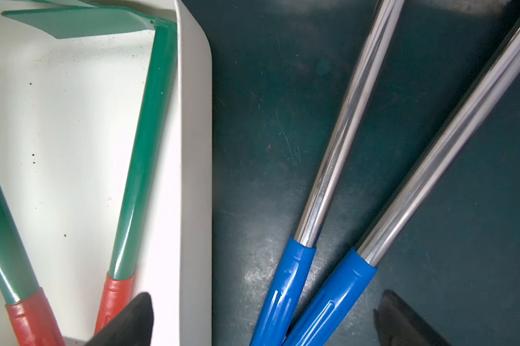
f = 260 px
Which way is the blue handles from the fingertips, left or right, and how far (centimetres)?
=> right by 2.2 cm
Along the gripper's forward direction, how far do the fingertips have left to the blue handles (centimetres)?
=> 8.9 cm
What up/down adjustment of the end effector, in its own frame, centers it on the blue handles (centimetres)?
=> down by 12.5 cm
